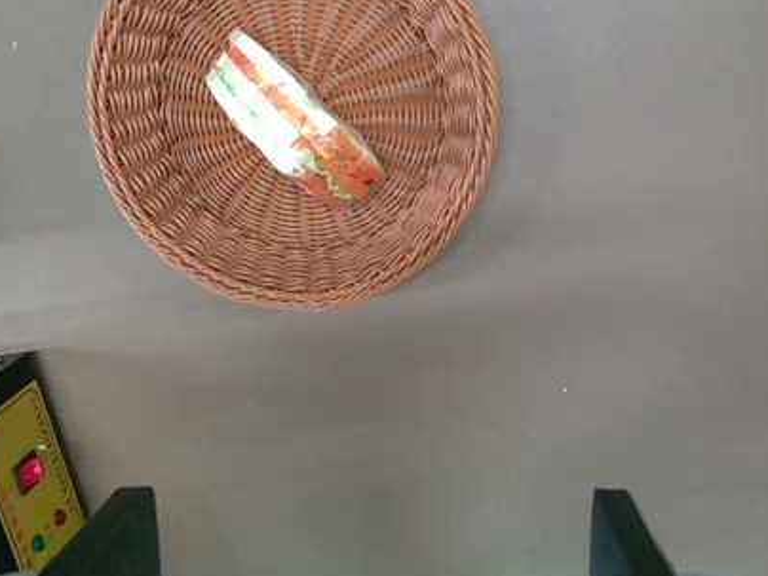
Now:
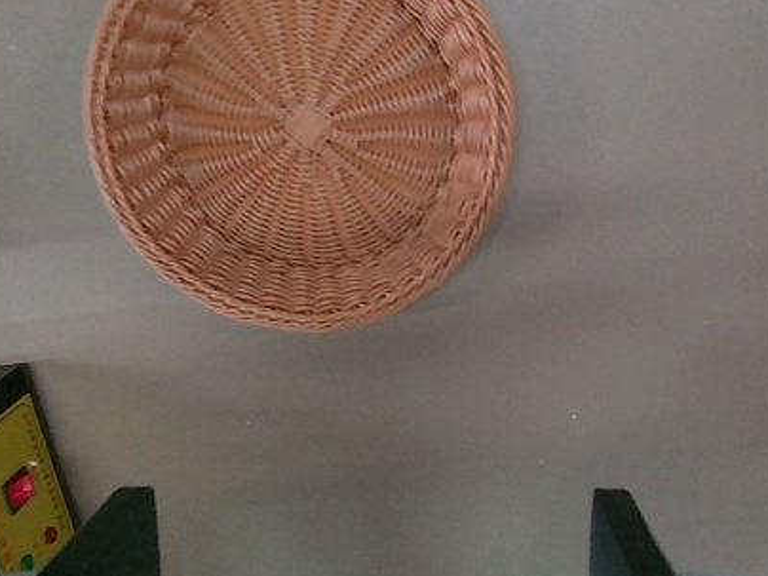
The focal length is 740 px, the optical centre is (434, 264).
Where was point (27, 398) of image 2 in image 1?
[34, 384]
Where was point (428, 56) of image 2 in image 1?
[415, 42]
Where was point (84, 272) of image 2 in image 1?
[88, 261]
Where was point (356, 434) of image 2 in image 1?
[354, 412]
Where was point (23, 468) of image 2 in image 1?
[32, 451]
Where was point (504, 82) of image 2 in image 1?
[488, 65]
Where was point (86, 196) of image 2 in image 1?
[88, 186]
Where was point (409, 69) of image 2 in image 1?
[397, 56]
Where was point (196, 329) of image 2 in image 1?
[197, 314]
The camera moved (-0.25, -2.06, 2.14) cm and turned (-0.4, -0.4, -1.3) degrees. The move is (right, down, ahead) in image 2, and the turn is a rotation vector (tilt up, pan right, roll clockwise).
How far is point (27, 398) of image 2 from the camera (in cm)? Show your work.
In image 1: (34, 384)
Lens distortion: small
Without the rotation = (34, 384) rotated by (0.4, 0.4, 1.3) degrees = (39, 369)
Shift in y = 369 - 398 = -29 px
Pixels from centre = 369 - 264 = 105 px
Depth = (focal length * move down - pixels from centre * move ahead) / shift = (740 * (-2.06) - 105 * 2.14) / (-29) = (-1524.4 - 224.7) / (-29) = -1749.1 / (-29) = 60.3 cm
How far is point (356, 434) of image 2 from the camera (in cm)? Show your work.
In image 1: (354, 412)
Lens distortion: small
Without the rotation = (354, 412) rotated by (0.4, 0.4, 1.3) degrees = (356, 405)
Shift in y = 405 - 434 = -29 px
Pixels from centre = 405 - 264 = 141 px
Depth = (focal length * move down - pixels from centre * move ahead) / shift = (740 * (-2.06) - 141 * 2.14) / (-29) = (-1524.4 - 301.74) / (-29) = -1826.14 / (-29) = 63.0 cm
